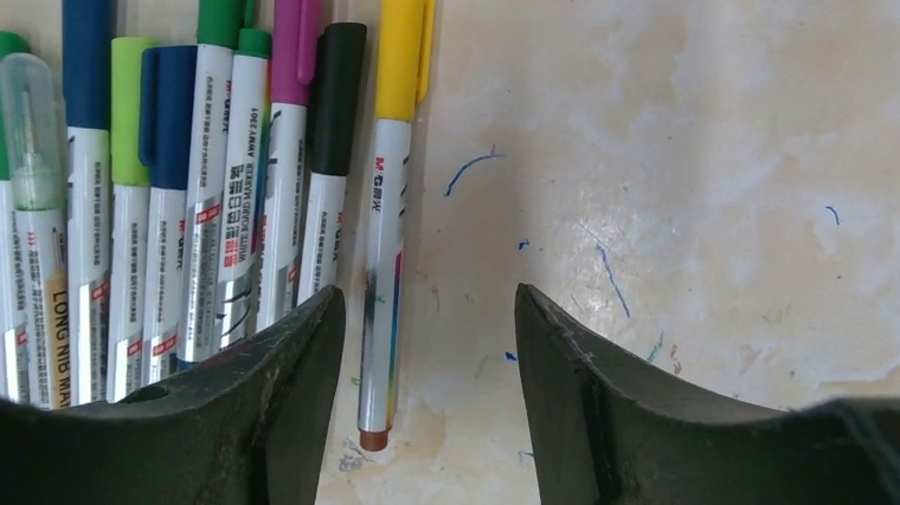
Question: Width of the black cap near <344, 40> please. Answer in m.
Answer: 0.013 m

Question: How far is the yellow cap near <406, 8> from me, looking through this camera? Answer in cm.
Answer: 13.9 cm

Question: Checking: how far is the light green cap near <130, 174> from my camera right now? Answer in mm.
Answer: 149 mm

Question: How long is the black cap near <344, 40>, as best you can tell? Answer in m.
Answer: 0.042 m

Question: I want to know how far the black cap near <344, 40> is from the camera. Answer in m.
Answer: 0.140 m

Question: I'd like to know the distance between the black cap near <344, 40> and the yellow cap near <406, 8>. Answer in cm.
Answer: 1.9 cm

